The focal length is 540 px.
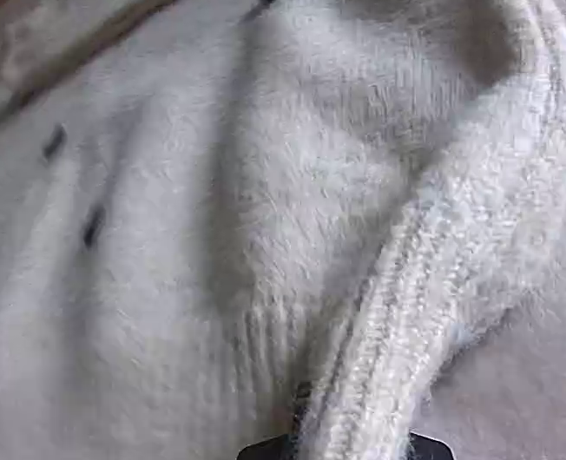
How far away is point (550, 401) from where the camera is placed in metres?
0.092

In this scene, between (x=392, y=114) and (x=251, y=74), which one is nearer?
(x=392, y=114)

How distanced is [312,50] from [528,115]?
8.1 centimetres

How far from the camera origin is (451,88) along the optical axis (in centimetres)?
13.0

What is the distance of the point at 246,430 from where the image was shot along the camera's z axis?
0.373ft

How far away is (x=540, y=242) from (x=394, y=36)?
82mm

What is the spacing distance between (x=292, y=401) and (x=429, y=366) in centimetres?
3.2

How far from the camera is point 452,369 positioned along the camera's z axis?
0.352ft

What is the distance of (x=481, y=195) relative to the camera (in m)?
0.098

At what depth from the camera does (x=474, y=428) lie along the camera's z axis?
99mm

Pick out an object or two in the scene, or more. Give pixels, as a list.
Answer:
- sweater (132, 223)

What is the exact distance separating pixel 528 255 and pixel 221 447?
3.14 inches

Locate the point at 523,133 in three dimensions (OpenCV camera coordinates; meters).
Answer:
(0.050, -0.021, 0.105)

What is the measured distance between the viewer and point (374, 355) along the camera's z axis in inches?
3.48

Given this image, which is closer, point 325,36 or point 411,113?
point 411,113

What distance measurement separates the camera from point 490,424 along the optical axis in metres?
0.097

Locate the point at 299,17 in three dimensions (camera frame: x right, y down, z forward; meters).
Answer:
(0.005, -0.076, 0.183)
